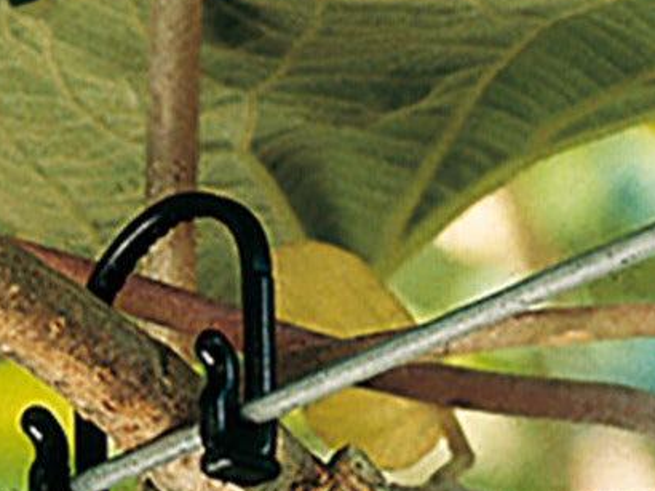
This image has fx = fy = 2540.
Between the yellow green leaf at x=347, y=314 and the large black clip at x=216, y=400, the distance is 17.0 cm.
Comparing the yellow green leaf at x=347, y=314 and the large black clip at x=216, y=400, the more distant object is the yellow green leaf.
